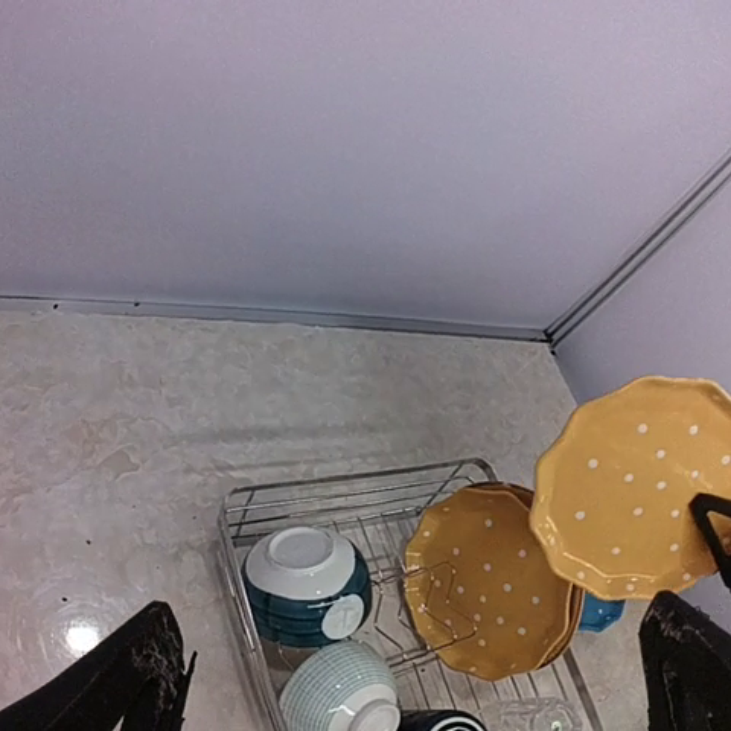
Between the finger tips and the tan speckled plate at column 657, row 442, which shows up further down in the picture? the finger tips
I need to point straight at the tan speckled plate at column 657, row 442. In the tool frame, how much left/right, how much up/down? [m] right by 0.189 meters, down by 0.126 meters
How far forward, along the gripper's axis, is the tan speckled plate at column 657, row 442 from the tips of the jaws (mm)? 243 millimeters
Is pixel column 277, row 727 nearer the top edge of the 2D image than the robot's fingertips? no
